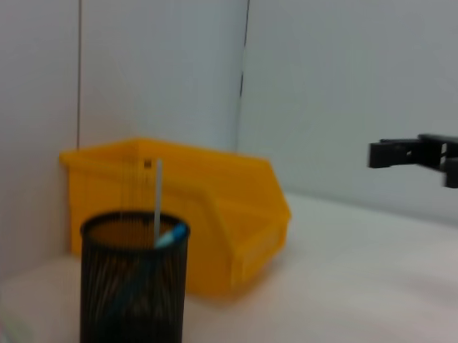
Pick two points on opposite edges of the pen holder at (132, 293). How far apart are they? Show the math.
Physical size: about 7.4 cm
Opposite edges: (82, 276), (185, 278)
Apparent size = sqrt((185 - 82)^2 + (278 - 276)^2) = 103 px
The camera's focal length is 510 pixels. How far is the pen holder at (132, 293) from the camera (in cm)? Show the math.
Depth = focal length * physical size / apparent size = 510 * 7.4 / 103 = 36.6 cm
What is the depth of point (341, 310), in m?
0.476
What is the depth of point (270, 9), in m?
0.839
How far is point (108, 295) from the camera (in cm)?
35.6
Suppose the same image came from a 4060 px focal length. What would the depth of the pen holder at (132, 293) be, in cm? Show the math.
Depth = focal length * physical size / apparent size = 4060 * 7.4 / 103 = 291.7 cm
